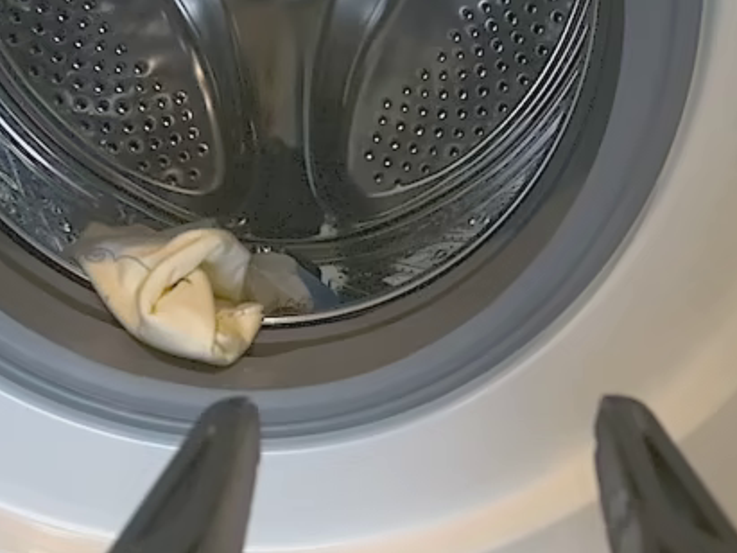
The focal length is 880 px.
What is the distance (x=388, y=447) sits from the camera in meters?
0.402

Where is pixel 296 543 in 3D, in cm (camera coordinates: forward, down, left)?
(42.8, 13.0, 3.4)

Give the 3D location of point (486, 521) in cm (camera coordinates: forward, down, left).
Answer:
(41.4, 11.7, -5.6)

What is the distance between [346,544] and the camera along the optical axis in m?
0.427

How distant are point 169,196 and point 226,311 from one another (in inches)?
2.41

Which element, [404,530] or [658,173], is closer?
[658,173]

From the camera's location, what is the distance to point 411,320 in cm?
39.7

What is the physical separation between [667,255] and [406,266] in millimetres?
122

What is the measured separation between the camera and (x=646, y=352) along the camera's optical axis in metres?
0.371

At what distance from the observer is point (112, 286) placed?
1.409 ft

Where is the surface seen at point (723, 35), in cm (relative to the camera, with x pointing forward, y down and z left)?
(30.1, -8.4, -12.3)

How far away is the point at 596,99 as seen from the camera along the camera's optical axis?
32.5cm

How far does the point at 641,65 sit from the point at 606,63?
0.015m

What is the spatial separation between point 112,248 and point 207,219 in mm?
51

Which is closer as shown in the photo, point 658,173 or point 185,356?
point 658,173

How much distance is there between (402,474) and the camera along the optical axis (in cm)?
40.9

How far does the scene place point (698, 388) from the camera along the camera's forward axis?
37.0 cm

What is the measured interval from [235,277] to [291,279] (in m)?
0.029

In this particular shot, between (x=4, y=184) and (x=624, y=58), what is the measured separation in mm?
274

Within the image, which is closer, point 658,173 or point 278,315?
point 658,173

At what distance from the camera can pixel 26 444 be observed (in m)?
0.394
